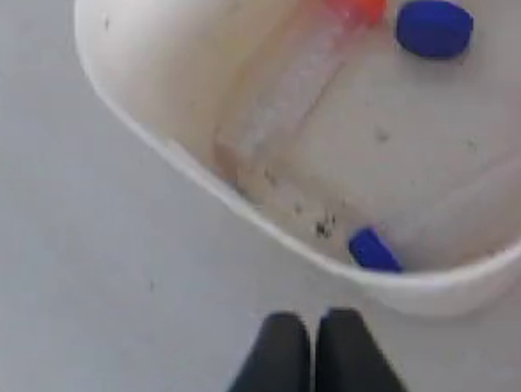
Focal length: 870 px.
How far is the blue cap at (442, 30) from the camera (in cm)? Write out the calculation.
Physical size ≈ 3.4 cm
Edge pixels: (397, 19), (470, 38)
Apparent size = √((470 - 397)² + (38 - 19)²) = 75 px
Distance from the camera = focal length · physical size / apparent size = 870 · 3.4 / 75 = 39.4 cm
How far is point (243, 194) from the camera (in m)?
0.401
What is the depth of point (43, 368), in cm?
39.5
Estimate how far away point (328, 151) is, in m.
0.401
